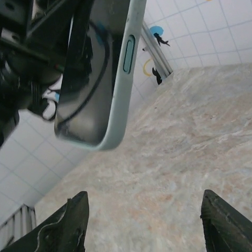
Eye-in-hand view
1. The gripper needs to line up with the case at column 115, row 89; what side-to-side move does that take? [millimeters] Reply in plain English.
In the left-right direction, the case at column 115, row 89 is displaced from the claw by 16mm to the left.
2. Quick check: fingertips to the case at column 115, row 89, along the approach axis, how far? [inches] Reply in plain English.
Measured along the approach axis, the fingertips are short of the case at column 115, row 89 by 1.3in.
